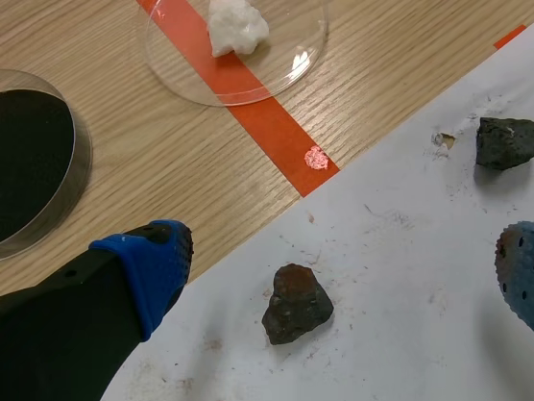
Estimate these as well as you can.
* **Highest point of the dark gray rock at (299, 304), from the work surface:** 1.8 centimeters.
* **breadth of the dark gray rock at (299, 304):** 2.3 centimeters.
